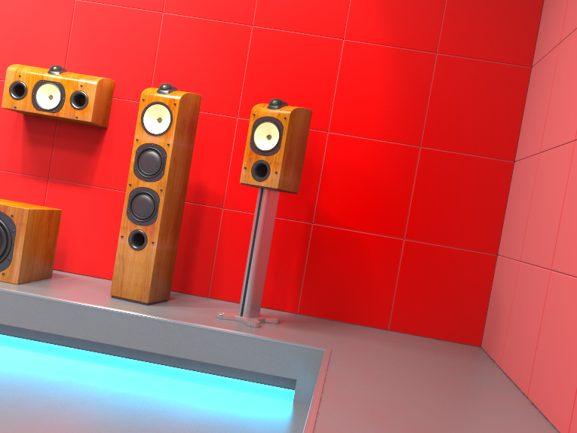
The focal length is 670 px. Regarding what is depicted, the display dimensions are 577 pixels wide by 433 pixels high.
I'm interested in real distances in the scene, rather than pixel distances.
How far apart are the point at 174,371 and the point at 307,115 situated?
4.40 ft

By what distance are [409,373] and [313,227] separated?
3.90 ft

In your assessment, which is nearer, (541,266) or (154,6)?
(541,266)

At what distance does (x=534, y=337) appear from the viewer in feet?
8.47

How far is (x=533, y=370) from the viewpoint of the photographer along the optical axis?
99.0 inches

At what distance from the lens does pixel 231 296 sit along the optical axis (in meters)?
3.67

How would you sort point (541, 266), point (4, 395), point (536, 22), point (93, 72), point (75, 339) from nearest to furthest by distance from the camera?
point (4, 395), point (541, 266), point (75, 339), point (536, 22), point (93, 72)

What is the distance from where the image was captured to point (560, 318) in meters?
2.31

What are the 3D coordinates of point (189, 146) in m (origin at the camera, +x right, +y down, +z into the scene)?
(-0.49, -0.34, 3.32)

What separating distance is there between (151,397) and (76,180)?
1601 millimetres

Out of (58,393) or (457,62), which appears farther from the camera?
(457,62)

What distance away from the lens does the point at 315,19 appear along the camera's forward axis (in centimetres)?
362

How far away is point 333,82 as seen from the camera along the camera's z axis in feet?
11.8

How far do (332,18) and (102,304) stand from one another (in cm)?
190

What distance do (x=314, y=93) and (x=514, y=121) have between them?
107 cm

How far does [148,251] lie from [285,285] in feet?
2.70

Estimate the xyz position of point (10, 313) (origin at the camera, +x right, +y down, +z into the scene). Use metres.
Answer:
(-1.23, 0.43, 2.97)

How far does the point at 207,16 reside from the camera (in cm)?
368

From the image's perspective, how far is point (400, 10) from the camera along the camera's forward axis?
141 inches

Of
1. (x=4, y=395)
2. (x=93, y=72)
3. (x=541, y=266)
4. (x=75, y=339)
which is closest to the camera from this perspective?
(x=4, y=395)

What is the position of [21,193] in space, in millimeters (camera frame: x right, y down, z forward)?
(-1497, -128, 3800)

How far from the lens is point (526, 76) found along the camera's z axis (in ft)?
11.5

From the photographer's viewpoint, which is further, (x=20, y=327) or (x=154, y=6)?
(x=154, y=6)
